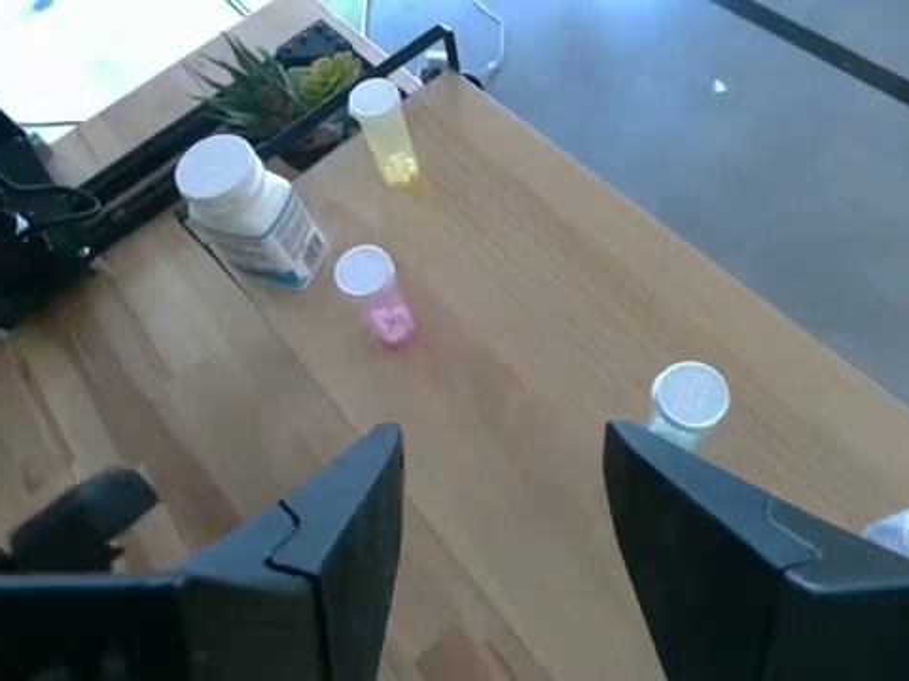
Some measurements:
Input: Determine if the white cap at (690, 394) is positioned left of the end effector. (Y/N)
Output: N.
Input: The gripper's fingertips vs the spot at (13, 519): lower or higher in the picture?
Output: The gripper's fingertips are higher in the picture.
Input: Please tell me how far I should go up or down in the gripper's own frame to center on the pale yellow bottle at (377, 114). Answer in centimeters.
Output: Go 5.5 cm up.
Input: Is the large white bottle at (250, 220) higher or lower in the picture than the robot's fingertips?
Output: The large white bottle at (250, 220) is higher in the picture.
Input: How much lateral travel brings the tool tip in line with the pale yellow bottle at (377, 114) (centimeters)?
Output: 5.1 cm left, roughly.
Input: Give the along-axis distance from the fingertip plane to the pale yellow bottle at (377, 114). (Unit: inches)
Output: 9.8 in from the fingertips.
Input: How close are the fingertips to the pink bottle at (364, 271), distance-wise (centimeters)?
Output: 18.0 cm away.
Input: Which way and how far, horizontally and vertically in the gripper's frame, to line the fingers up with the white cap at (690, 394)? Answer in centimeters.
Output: Move 7.7 cm right and 4.3 cm down.
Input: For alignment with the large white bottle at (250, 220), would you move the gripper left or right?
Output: Should be left.
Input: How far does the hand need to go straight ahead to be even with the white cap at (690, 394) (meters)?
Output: The white cap at (690, 394) is 0.112 m ahead.
